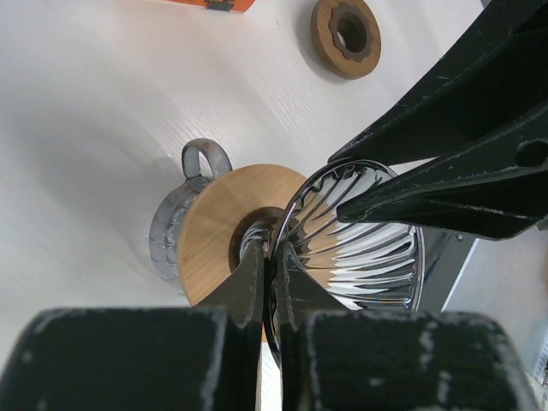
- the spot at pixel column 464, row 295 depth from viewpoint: 538 mm
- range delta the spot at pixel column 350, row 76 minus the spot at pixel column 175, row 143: 87 mm
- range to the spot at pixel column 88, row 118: 261 mm
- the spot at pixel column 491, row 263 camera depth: 584 mm
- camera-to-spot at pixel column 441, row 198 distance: 149 mm
